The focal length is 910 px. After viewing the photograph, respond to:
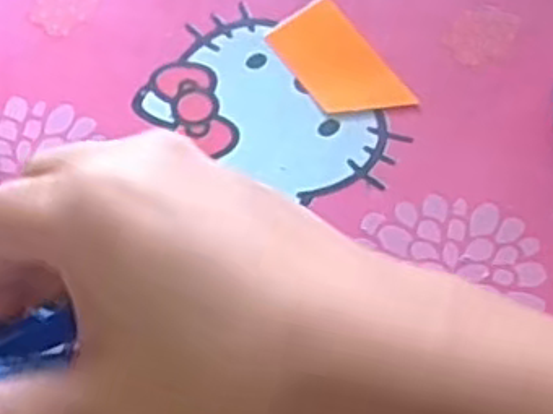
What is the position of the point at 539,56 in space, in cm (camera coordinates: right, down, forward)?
(9.9, -5.6, 33.9)

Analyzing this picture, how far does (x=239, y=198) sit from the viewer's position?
21.2 centimetres

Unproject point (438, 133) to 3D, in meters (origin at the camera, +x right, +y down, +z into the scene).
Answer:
(0.060, -0.026, 0.331)

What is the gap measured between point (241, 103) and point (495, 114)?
94mm

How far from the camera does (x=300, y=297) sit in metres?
0.197

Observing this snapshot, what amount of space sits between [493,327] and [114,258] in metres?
0.084

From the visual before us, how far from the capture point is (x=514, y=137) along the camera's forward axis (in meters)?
0.327

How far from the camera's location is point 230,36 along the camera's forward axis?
1.178 ft

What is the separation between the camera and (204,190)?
0.210 m

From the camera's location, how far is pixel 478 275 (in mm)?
308

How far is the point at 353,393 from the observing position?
0.632 feet

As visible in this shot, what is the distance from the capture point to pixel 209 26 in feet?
1.189

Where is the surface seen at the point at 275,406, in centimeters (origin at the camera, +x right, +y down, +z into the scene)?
(0.0, 4.4, 19.6)

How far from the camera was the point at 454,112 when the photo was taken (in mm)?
334
